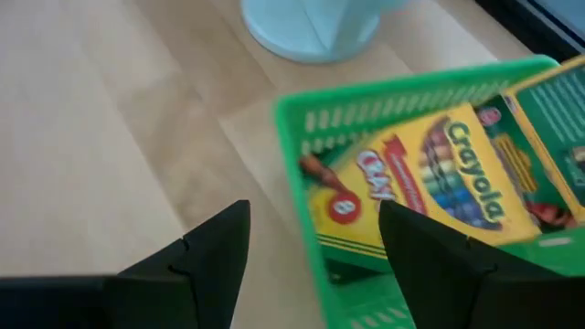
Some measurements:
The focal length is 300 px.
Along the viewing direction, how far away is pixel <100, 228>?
16.0cm.

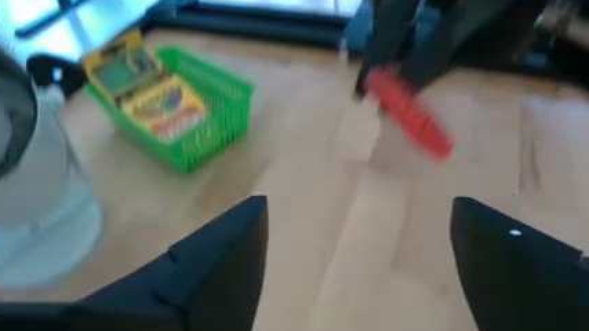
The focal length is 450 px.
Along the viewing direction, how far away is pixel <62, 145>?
34.9cm.

